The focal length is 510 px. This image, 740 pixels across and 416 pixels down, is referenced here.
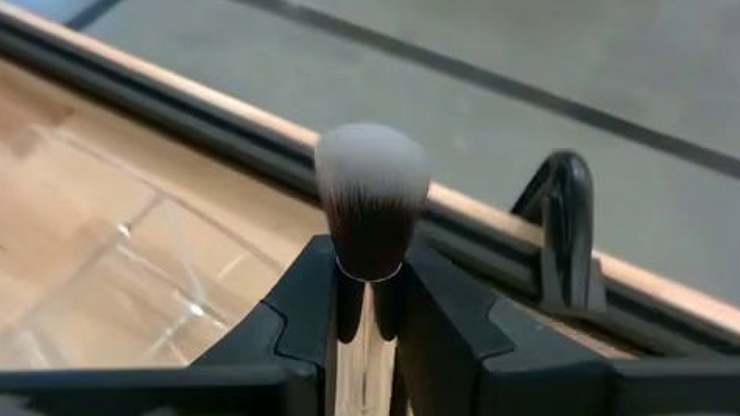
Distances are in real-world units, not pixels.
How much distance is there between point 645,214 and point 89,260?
1.398 meters

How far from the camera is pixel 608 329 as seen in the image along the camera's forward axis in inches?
8.70

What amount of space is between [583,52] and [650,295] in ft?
5.407

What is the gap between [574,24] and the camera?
1744 millimetres

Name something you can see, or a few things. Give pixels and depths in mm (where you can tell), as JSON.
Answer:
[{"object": "clear holder", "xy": [125, 273]}, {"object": "ferrule", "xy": [366, 366], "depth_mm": 101}]

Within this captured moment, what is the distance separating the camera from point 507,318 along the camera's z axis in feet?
0.236

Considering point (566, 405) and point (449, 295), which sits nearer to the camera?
point (566, 405)

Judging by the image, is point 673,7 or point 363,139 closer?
point 363,139

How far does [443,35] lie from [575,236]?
1.547 metres

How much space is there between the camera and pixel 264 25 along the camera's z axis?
5.192ft

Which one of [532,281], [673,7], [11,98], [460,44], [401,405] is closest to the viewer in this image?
[401,405]

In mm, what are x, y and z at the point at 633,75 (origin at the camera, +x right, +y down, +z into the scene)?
(821, -418, 1632)

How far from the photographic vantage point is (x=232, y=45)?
59.72 inches

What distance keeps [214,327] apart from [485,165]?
122.8cm

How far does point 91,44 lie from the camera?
0.896 feet

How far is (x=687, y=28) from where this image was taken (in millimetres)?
1791

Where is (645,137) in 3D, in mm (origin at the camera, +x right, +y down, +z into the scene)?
(778, -202, 1494)

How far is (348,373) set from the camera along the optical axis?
0.101 meters
